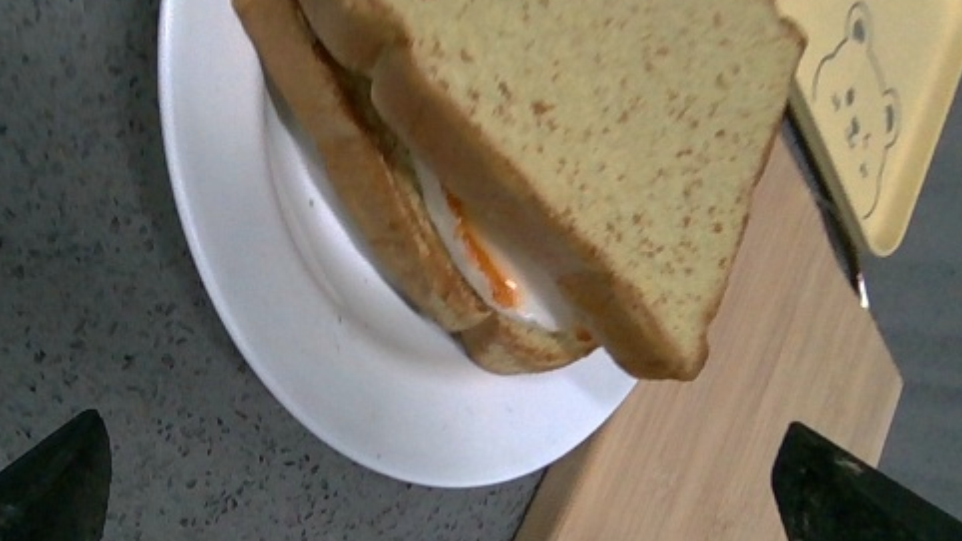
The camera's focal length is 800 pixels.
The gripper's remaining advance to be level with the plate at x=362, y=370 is 81 mm.
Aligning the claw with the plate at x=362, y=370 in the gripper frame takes 9 mm left and 41 mm down.
